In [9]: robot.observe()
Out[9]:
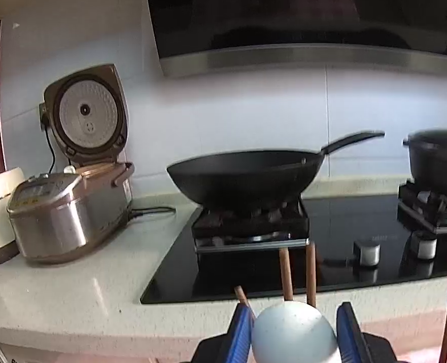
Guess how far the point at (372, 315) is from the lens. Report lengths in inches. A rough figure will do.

13 in

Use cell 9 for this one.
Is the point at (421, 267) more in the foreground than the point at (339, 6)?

Yep

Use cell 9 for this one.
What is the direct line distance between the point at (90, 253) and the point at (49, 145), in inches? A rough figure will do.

20 in

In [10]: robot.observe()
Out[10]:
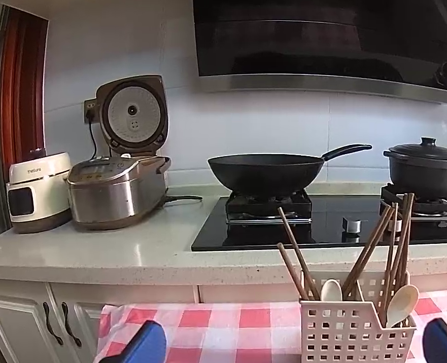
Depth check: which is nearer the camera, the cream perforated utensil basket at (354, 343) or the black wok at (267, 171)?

The cream perforated utensil basket

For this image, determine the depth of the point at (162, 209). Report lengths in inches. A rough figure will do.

38 in

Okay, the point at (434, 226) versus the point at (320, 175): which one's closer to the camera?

The point at (434, 226)

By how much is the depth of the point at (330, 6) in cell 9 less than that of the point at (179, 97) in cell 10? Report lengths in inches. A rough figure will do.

19 in

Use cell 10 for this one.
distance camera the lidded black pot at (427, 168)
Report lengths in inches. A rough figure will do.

27 in

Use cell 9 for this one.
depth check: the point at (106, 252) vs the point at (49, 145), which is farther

The point at (49, 145)

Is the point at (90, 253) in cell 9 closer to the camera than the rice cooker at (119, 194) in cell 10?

Yep

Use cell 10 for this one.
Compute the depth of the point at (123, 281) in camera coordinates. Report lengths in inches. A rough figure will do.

23 in

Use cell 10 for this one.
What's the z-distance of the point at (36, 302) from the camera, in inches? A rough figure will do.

26 in

